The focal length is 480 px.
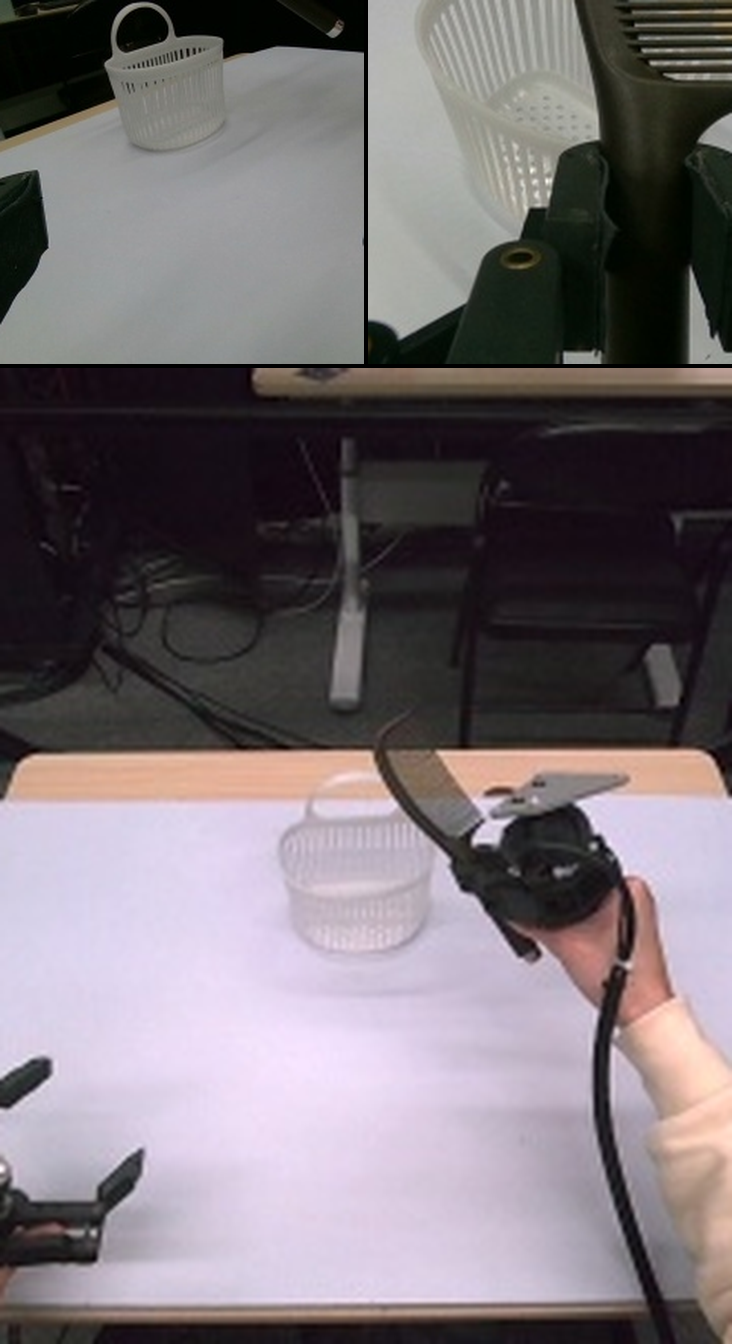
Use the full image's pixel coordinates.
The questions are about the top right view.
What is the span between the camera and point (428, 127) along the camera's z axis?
0.297m

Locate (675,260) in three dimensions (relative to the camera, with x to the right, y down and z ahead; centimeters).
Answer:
(2.1, 1.3, 8.0)

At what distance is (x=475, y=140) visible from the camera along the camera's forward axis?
0.210m

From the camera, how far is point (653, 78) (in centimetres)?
8.0

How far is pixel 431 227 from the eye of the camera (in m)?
0.262

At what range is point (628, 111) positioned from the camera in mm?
80

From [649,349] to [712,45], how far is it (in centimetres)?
5.3

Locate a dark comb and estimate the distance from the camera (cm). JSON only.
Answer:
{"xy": [668, 31], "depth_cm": 7.9}

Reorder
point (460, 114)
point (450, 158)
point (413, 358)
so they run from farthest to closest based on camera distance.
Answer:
point (450, 158) > point (460, 114) > point (413, 358)

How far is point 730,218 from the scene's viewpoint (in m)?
0.063

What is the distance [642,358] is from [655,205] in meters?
0.026

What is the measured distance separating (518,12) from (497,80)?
4.4cm

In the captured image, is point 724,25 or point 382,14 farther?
point 382,14

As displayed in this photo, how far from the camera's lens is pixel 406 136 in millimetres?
294

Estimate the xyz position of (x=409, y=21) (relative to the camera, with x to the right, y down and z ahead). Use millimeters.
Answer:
(-99, -114, 348)

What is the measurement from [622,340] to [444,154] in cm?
22.1

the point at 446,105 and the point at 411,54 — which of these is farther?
the point at 411,54

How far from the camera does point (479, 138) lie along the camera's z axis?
203mm
